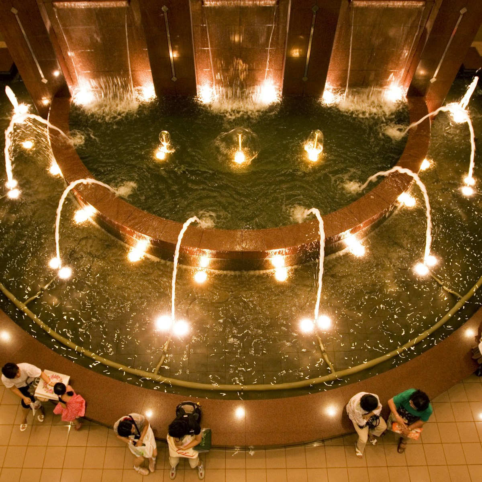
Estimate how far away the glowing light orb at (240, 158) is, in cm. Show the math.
Endpoints: (239, 150), (240, 164)
Real size ≈ 23.8 cm
Apparent size = √((240 - 239)² + (164 - 150)²) = 14 px
Focal length ≈ 430 px
Distance = focal length × real size / apparent size = 430 × 23.8 / 14 = 731.0 cm
